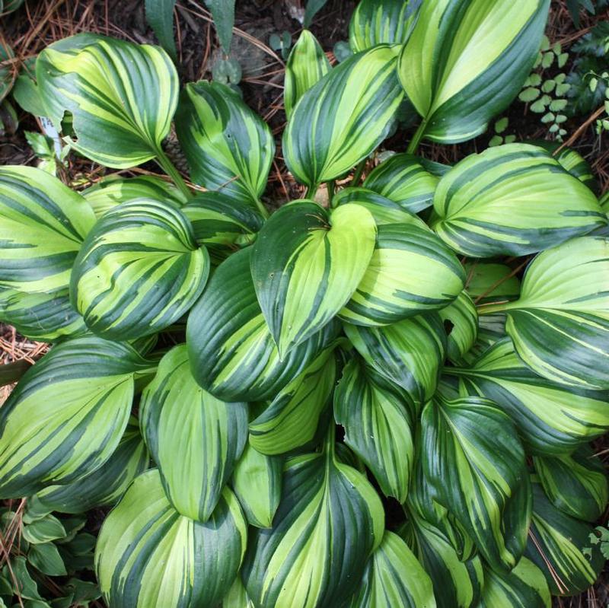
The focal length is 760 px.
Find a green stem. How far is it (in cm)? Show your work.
Pixel: (173, 173)
Edges: (157, 150), (191, 198)
Size in the image = √((191 − 157)² + (198 − 150)²) = 59 px
True size ≈ 5.9 cm
Depth = focal length × true size / size in the image = 760 × 5.9 / 59 = 76.0 cm
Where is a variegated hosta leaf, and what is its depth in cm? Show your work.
Pixel: (479, 473)
Edges: (447, 400), (514, 565)
Size in the image = √((514 − 447)² + (565 − 400)²) = 178 px
True size ≈ 15.1 cm
Depth = focal length × true size / size in the image = 760 × 15.1 / 178 = 64.5 cm
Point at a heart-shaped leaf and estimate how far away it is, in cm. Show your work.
Pixel: (191, 435)
Edges: (171, 350), (209, 516)
Size in the image = √((209 − 171)² + (516 − 350)²) = 170 px
True size ≈ 14.6 cm
Depth = focal length × true size / size in the image = 760 × 14.6 / 170 = 65.3 cm
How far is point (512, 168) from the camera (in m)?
0.650
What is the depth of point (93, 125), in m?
0.704
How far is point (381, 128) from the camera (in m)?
0.678
